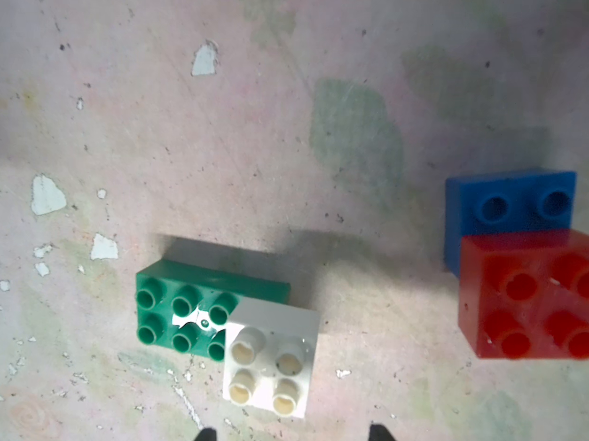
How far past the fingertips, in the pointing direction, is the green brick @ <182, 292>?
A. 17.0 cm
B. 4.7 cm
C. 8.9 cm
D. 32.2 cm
B.
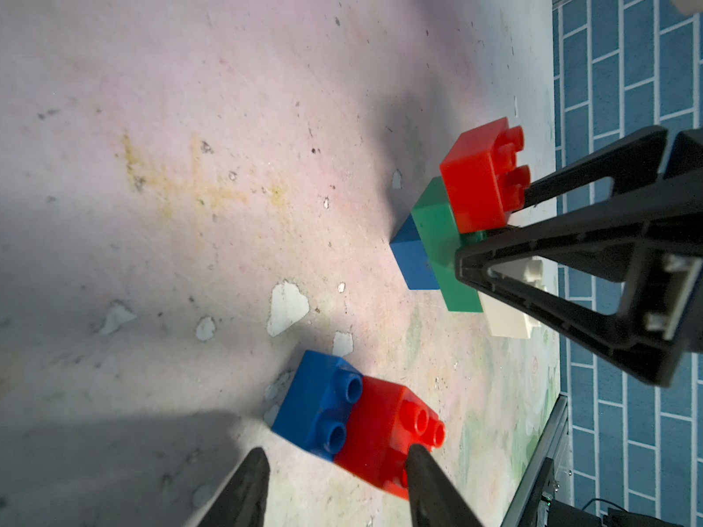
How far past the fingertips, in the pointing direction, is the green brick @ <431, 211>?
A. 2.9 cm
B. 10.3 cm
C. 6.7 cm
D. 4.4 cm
C.
